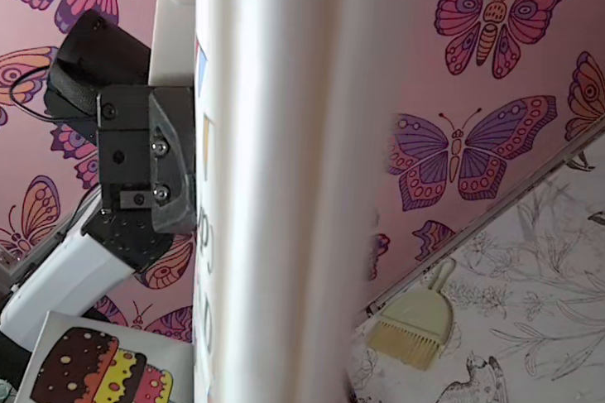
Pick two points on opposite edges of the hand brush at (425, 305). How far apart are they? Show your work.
Physical span ≈ 15.3 cm
Opposite edges: (395, 358), (452, 260)
Apparent span = √((452 - 395)² + (358 - 260)²) = 113 px
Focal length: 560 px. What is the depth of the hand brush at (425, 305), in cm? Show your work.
Distance from the camera = focal length × physical span / apparent span = 560 × 15.3 / 113 = 75.8 cm
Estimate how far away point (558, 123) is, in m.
0.84
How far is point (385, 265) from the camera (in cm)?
89.9
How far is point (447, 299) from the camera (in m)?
0.76
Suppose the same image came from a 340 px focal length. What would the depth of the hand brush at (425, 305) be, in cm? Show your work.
Distance from the camera = focal length × physical span / apparent span = 340 × 15.3 / 113 = 46.0 cm
